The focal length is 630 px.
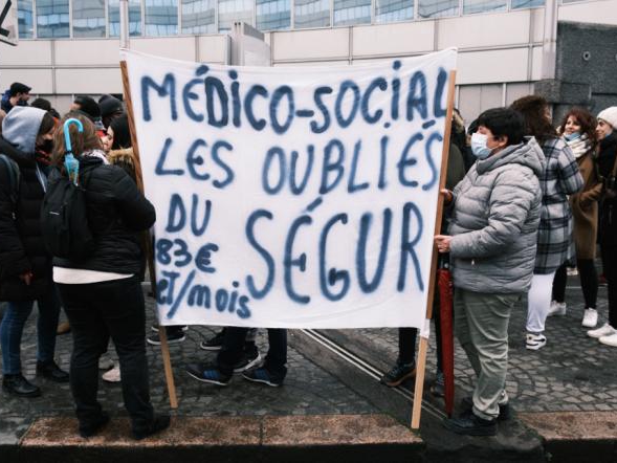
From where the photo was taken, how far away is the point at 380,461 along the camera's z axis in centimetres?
319

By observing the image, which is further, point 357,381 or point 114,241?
point 357,381

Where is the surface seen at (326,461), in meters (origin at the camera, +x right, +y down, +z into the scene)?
(0.09, 1.17, 3.19)

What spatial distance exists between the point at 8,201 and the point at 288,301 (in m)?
1.66

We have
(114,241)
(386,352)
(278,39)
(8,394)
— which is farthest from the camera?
(278,39)

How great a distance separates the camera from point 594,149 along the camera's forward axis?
485cm

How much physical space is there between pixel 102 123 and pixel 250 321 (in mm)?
2808

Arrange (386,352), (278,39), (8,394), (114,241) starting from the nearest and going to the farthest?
(114,241), (8,394), (386,352), (278,39)

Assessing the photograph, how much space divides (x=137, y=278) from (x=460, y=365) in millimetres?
2286

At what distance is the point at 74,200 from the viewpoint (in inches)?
114

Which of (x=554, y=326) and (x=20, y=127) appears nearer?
(x=20, y=127)

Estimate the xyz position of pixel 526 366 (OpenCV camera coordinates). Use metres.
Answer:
(1.47, 0.91, 4.22)

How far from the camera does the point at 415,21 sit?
1586 centimetres

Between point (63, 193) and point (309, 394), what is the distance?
1.84m

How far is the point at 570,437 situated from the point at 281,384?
1.68 metres

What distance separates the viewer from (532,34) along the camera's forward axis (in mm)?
14622

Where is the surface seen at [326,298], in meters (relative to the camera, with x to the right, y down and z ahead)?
(0.10, 0.36, 3.42)

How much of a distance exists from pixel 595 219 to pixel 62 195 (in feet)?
13.2

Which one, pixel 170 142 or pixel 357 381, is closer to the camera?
pixel 170 142

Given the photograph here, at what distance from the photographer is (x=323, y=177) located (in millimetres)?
3320

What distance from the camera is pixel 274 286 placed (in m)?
3.44

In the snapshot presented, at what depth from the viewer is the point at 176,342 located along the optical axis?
4739 millimetres

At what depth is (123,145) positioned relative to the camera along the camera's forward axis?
14.4ft
